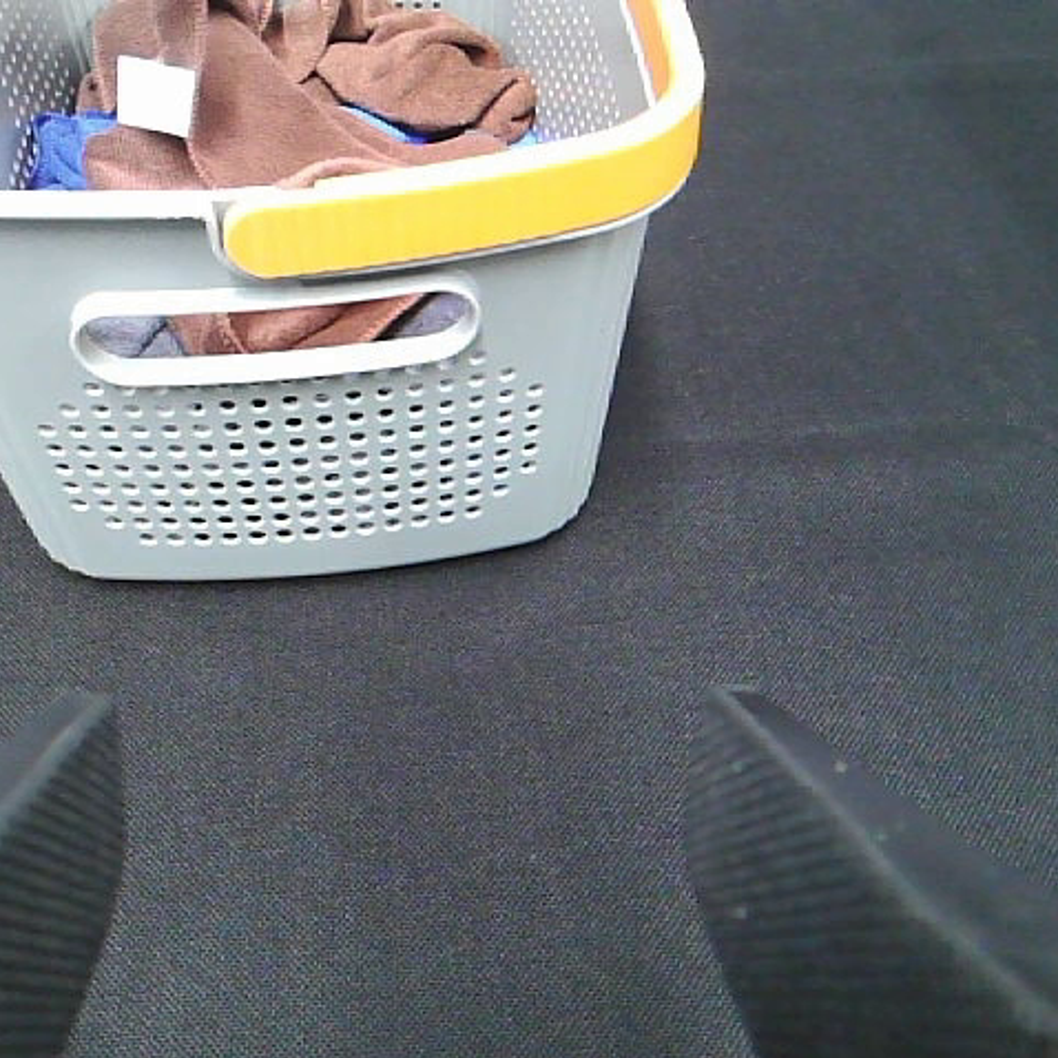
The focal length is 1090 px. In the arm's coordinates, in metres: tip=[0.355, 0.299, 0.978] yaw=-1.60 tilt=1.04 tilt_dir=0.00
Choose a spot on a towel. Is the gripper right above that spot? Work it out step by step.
Towel: at (231, 156)
Where the gripper would land: below the image
Offset right in the image ≈ -0.076 m
Offset up in the image ≈ 0.354 m
Image right, in the arm's axes = (cos(yaw), sin(yaw)) = (cos(-1.60), sin(-1.60)) = (-0.029, -1.000)
Image up, in the arm's axes = (-sin(yaw), cos(yaw)) = (1.000, -0.029)
Move = offset right · image right + offset up · image up = -0.076 · (-0.029, -1.000) + 0.354 · (1.000, -0.029) = (0.356, 0.066) m
Target = tip + move = (0.355, 0.299) + (0.356, 0.066) = (0.711, 0.365) m
Length of the move = √(0.356² + 0.066²) = 0.362 m
Lined up (within 0.02 m)? 0.362 ≥ 0.02, so no
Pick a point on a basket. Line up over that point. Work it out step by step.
Basket: at (293, 465)
Where the gripper would land: below the image
Offset right in the image ≈ -0.041 m
Offset up in the image ≈ 0.192 m
Image right, in the arm's axes = (cos(yaw), sin(yaw)) = (cos(-1.60), sin(-1.60)) = (-0.029, -1.000)
Image up, in the arm's axes = (-sin(yaw), cos(yaw)) = (1.000, -0.029)
Move = offset right · image right + offset up · image up = -0.041 · (-0.029, -1.000) + 0.192 · (1.000, -0.029) = (0.193, 0.035) m
Target = tip + move = (0.355, 0.299) + (0.193, 0.035) = (0.548, 0.334) m
Length of the move = √(0.193² + 0.035²) = 0.196 m
Lined up to begin with (within 0.02 m)? 0.196 ≥ 0.02, so no
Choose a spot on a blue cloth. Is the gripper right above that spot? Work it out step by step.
Blue cloth: at (63, 151)
Where the gripper would land: below the image
Offset right in the image ≈ -0.157 m
Offset up in the image ≈ 0.379 m
Image right, in the arm's axes = (cos(yaw), sin(yaw)) = (cos(-1.60), sin(-1.60)) = (-0.029, -1.000)
Image up, in the arm's axes = (-sin(yaw), cos(yaw)) = (1.000, -0.029)
Move = offset right · image right + offset up · image up = -0.157 · (-0.029, -1.000) + 0.379 · (1.000, -0.029) = (0.384, 0.146) m
Target = tip + move = (0.355, 0.299) + (0.384, 0.146) = (0.739, 0.445) m
Length of the move = √(0.384² + 0.146²) = 0.411 m
Lined up (within 0.02 m)? 0.411 ≥ 0.02, so no
